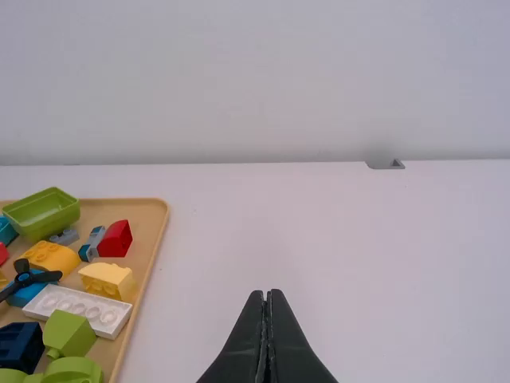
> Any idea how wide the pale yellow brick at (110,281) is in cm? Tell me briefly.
Close to 3.2 cm.
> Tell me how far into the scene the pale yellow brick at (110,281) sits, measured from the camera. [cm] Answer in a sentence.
Its depth is about 29.4 cm.
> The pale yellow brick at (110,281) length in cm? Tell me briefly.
5.3 cm or so.
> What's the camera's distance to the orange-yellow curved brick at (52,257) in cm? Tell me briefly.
Maybe 33.4 cm.
